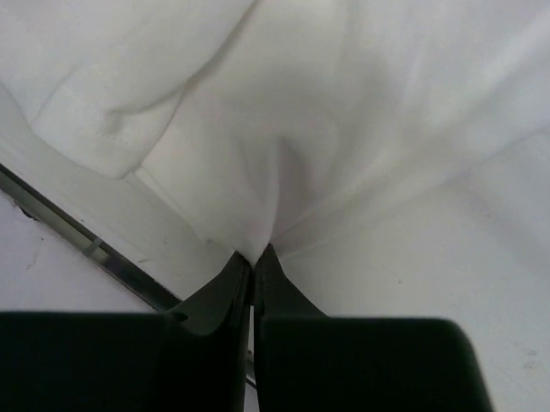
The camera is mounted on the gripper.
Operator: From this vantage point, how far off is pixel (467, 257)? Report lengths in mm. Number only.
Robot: 146
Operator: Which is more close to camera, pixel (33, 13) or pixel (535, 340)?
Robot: pixel (33, 13)
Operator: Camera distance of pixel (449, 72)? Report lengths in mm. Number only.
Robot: 116
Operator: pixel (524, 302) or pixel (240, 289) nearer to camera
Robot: pixel (240, 289)
